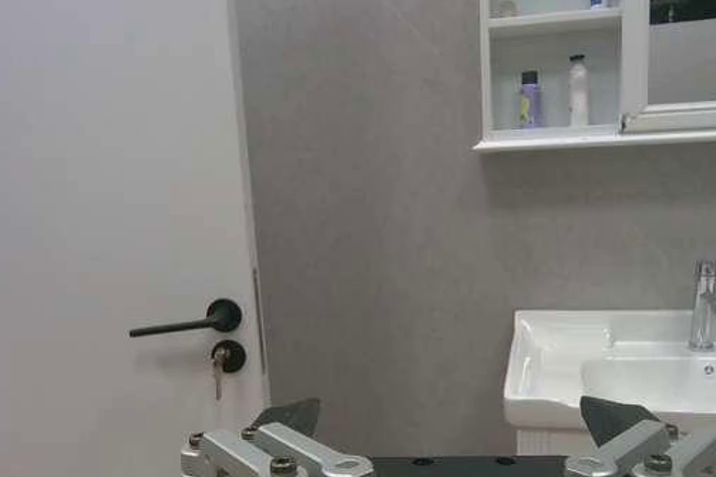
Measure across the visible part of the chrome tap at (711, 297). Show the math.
Real span ≈ 19.0 cm
Opposite edges: (706, 350), (715, 262)
Span in pixels = sqrt((715 - 706)^2 + (350 - 262)^2) = 88 px
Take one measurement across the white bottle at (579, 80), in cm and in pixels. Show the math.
Real span ≈ 14.5 cm
Opposite edges: (579, 54), (579, 126)
Span in pixels = 126 - 54 = 72 px
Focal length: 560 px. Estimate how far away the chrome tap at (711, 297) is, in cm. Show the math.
Distance = focal length * real span / span in pixels = 560 * 19.0 / 88 = 120.9 cm
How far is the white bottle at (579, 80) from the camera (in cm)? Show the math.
Distance = focal length * real span / span in pixels = 560 * 14.5 / 72 = 112.8 cm
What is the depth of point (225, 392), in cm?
89.1
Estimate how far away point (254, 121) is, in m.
1.255
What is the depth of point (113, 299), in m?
0.871
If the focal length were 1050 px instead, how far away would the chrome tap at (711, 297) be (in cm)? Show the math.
Distance = focal length * real span / span in pixels = 1050 * 19.0 / 88 = 226.7 cm
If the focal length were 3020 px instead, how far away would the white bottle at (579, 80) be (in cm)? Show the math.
Distance = focal length * real span / span in pixels = 3020 * 14.5 / 72 = 608.2 cm
